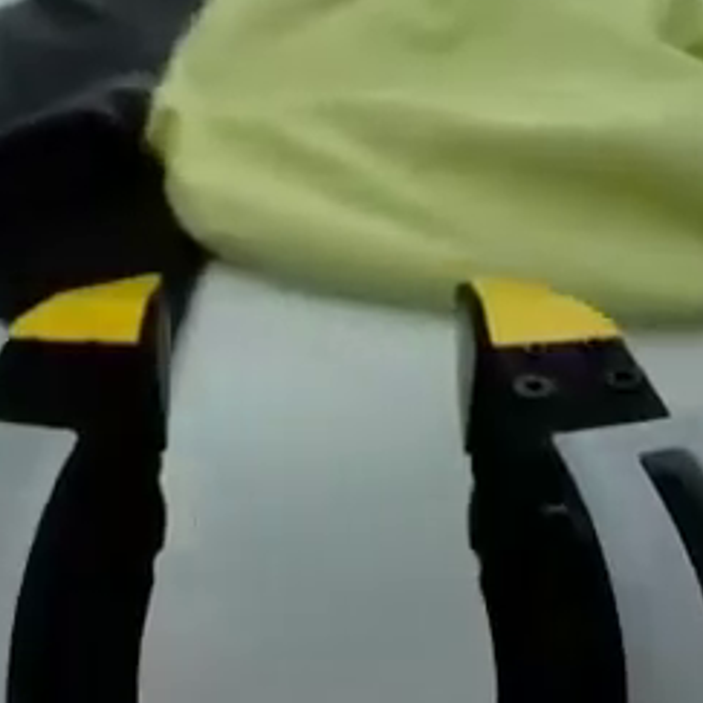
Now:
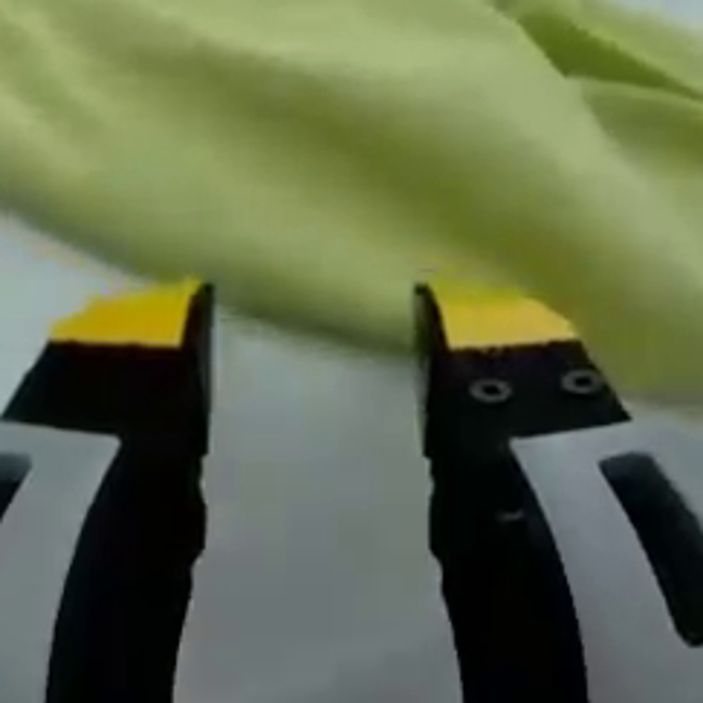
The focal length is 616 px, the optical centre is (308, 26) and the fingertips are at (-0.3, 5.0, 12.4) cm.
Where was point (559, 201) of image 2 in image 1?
out of view
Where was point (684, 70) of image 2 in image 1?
out of view
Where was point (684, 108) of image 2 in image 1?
out of view
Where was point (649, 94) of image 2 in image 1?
out of view
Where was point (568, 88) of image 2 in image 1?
out of view
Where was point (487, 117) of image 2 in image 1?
out of view
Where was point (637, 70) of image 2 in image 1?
out of view
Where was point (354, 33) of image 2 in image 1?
[585, 93]
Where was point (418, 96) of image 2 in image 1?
[664, 135]
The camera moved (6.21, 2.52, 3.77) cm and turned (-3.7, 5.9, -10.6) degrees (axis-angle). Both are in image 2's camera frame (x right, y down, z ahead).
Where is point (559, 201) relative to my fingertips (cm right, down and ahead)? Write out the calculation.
Match in image 1: out of view, so can't triangulate
Estimated depth ≈ 13.3 cm
Right of the camera ≈ 5.9 cm
Down from the camera ≈ 4.1 cm
From the fingertips = (right, down, depth) - fingertips = (5.9, 4.1, 13.3) - (-0.3, 5.0, 12.4) = (6.2, -0.9, 0.9) cm
Between the fingers? no
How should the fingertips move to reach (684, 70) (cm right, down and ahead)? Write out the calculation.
Match in image 1: out of view, so can't triangulate
Estimated depth ≈ 20.3 cm
Right of the camera ≈ 14.3 cm
Down from the camera ≈ 1.7 cm
From the fingertips = (right, down, depth) - fingertips = (14.3, 1.7, 20.3) - (-0.3, 5.0, 12.4) = (14.6, -3.3, 7.9) cm
Between the fingers? no
